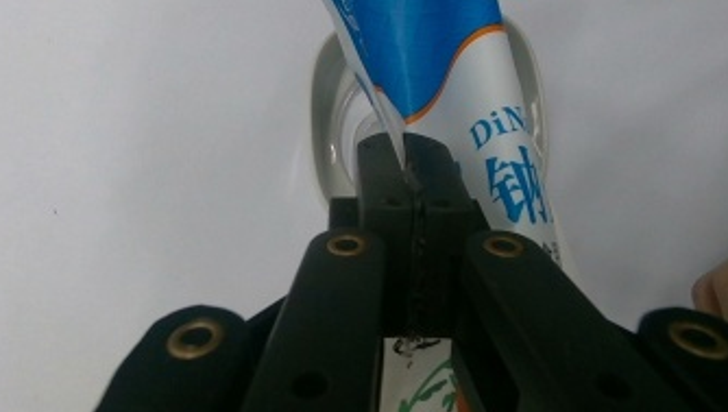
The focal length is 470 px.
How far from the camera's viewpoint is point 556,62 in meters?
0.247

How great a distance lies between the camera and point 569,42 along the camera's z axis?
247 millimetres

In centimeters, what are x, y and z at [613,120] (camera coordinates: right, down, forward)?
(12.9, -4.4, 24.1)

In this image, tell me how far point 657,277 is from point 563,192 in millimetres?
60

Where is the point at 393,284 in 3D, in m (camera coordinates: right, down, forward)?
(0.006, 0.015, 0.091)

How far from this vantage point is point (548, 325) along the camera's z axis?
0.205 ft

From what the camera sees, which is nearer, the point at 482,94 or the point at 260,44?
the point at 482,94

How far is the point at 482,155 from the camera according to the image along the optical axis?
0.368 ft

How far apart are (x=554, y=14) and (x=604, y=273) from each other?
0.455ft

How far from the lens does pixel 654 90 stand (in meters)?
0.240

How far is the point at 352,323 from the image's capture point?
0.062 metres

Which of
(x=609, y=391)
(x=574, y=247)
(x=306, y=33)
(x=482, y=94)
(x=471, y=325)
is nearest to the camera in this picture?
(x=609, y=391)

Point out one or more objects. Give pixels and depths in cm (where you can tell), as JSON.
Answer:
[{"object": "pouch", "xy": [450, 64], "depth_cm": 12.2}, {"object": "white bowl", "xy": [325, 110]}]

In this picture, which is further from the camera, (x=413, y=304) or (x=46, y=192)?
(x=46, y=192)

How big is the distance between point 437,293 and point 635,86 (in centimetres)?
21.3

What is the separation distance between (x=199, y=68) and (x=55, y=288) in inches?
5.78

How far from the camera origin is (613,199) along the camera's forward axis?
0.238m

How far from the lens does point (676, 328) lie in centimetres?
6.4
